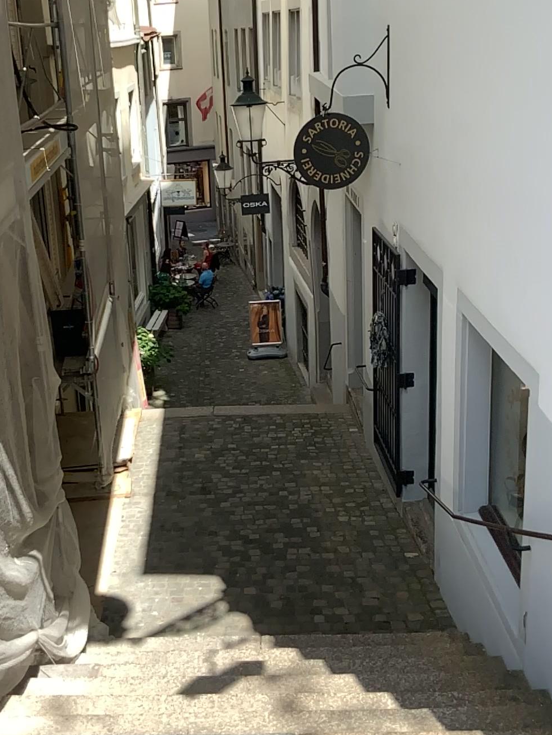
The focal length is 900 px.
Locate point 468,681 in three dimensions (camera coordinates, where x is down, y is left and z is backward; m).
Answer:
(1.43, -0.87, -4.28)

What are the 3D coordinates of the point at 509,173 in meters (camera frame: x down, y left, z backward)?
(-0.86, -1.04, -3.98)

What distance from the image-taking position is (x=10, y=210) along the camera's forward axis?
4.39 meters

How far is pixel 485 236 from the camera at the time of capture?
14.6 feet

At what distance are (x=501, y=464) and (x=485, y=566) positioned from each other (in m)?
0.67

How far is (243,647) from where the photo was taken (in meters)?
4.90

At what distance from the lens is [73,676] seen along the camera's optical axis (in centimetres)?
437

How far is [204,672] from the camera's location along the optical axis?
440cm

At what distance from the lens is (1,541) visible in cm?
381

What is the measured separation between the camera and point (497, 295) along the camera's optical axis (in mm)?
4334

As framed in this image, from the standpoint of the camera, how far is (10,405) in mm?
4141

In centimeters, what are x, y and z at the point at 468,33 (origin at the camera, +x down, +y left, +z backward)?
(-166, -96, -441)

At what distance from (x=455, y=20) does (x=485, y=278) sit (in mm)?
1370

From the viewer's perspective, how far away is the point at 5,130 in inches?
172
